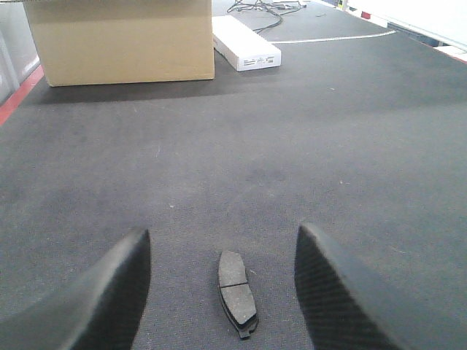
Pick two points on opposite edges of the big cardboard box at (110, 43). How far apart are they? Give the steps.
Actual size ≈ 44.2 cm
Opposite edges: (35, 43), (212, 43)
Apparent size = 212 - 35 = 177 px
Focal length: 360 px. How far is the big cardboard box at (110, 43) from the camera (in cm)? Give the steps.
Depth = focal length * actual size / apparent size = 360 * 44.2 / 177 = 89.9 cm
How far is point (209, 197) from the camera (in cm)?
55.8
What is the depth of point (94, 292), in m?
0.077
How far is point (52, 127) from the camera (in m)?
0.776
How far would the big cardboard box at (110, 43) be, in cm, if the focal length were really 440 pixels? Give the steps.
Depth = focal length * actual size / apparent size = 440 * 44.2 / 177 = 109.9 cm
